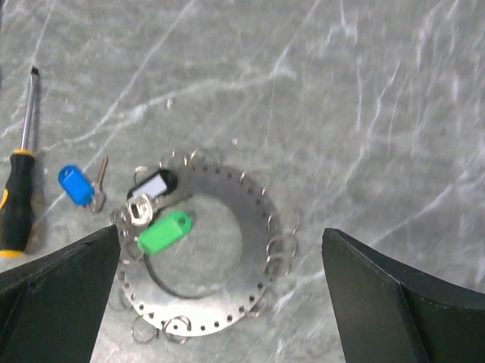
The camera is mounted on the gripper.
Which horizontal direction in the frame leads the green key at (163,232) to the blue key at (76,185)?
left
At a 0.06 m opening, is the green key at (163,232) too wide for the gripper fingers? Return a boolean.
false
